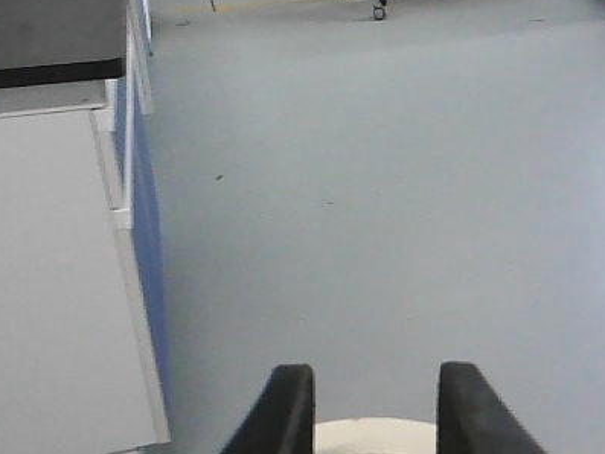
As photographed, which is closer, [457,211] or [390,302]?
[390,302]

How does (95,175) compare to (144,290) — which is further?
(144,290)

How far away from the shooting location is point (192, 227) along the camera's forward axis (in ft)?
6.76

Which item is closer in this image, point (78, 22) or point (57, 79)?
point (57, 79)

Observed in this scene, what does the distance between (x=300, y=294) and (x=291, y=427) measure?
1.69 metres

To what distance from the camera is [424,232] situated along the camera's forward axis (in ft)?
6.51

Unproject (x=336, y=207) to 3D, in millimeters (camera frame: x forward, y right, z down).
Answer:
(2113, 95, -53)

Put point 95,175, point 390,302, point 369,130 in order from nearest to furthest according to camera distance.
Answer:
1. point 95,175
2. point 390,302
3. point 369,130

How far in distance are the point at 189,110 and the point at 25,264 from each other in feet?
5.65

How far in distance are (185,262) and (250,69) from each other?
136.2 cm

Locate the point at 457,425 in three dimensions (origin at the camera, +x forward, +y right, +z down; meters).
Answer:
(0.093, 0.019, 0.025)

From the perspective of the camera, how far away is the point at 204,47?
329.5cm

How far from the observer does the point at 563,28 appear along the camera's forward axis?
338.1cm

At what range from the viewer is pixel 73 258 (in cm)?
108.2

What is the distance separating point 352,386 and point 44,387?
23.12 inches

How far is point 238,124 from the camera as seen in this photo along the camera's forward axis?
261.6cm

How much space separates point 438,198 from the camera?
212.9 centimetres

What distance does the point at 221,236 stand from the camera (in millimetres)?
2009

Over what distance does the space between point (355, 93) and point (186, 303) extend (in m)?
1.33

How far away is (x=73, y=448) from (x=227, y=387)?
0.34 meters

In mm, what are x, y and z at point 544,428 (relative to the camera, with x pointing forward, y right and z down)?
(1386, 454, 379)

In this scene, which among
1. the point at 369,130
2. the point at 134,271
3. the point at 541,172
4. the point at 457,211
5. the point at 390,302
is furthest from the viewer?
the point at 369,130

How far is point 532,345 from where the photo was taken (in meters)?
1.58
